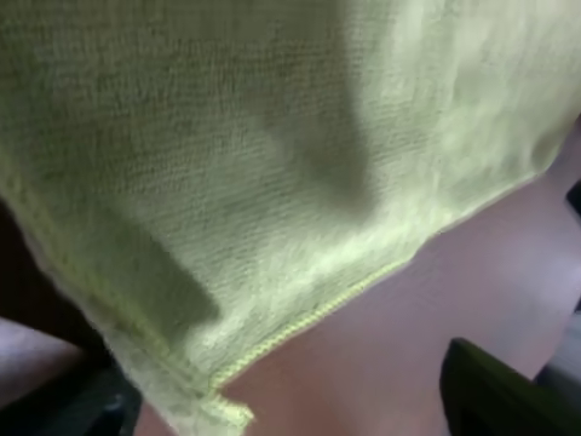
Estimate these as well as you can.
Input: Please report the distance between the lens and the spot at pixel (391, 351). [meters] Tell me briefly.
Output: Around 0.218 m.
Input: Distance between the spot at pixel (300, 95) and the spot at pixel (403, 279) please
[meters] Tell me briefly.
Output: ~0.121 m
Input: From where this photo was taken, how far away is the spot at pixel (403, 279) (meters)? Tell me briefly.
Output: Roughly 0.191 m from the viewpoint.
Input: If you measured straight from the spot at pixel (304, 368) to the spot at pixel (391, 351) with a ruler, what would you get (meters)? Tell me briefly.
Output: 0.078 m or so.
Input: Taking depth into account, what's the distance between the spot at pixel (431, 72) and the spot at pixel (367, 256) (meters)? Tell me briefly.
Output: Estimated: 0.068 m.
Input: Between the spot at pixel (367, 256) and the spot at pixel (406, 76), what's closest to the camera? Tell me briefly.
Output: The spot at pixel (406, 76), I think.
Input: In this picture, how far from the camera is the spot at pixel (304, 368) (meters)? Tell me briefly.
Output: It's roughly 0.161 m from the lens.
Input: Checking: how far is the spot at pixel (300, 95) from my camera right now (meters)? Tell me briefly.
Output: Somewhere near 0.100 m.
